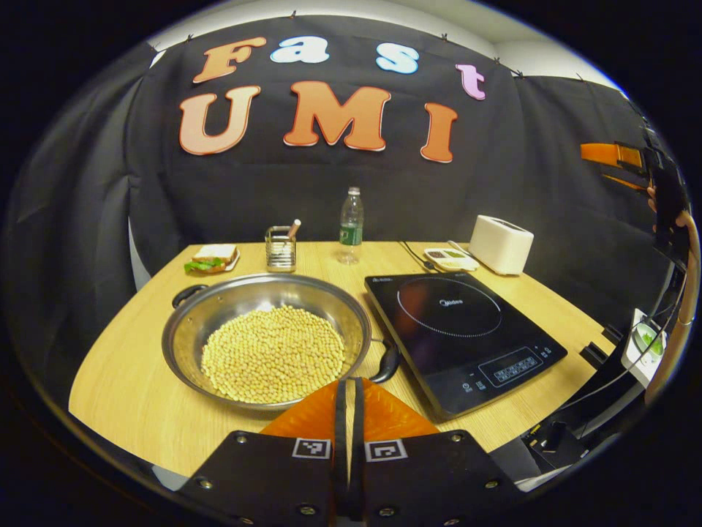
the spot located at (450,259) or the steel pot located at (268,297) nearer to camera
Answer:
steel pot
how far away is the spot at (359,381) from the camera in this shot
Give it in m.
Answer:
0.137
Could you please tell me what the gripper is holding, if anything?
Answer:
Nothing that can be seen.
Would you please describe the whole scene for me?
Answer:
A light wooden table holds a metal pan full of small yellowish beans or pellets, with a black induction cooktop to its right. Behind them are a sandwich, a metal holder, a clear bottle with a green label and a white appliance that looks like a toaster. Dark curtains hang at the back, with colourful letters reading "Fast UMI", and the orange gripper fingers appear at the bottom.
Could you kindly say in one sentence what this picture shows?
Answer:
It is a wide-angle view over a gripper of a table set with a pan of small yellowish pieces, a black cooktop and a few kitchen items in front of a dark curtain.
Compare the spot at (306,274) with the black induction cooktop located at (465,329): which one is closer to the camera?
Answer:
black induction cooktop located at (465,329)
So how far away from us is the white toaster located at (500,244) in this picture? Give it in m.
Answer:
0.626
